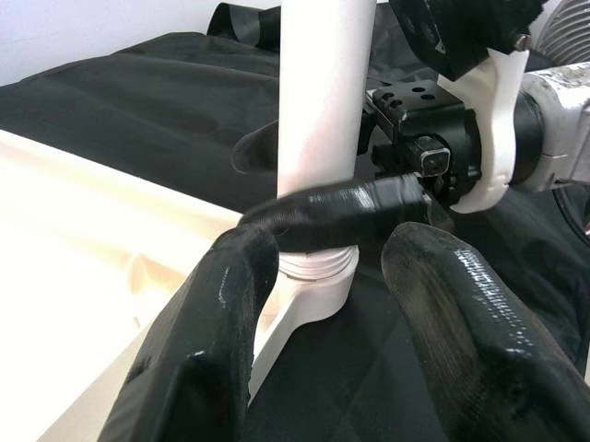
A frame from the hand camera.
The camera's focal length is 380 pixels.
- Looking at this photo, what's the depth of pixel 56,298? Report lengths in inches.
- 9.0in.
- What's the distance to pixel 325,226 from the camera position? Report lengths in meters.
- 0.140m.
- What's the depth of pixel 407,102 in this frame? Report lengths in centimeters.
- 16.8cm.
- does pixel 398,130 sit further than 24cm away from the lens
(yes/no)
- No.
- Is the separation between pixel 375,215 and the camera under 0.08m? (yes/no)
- No.
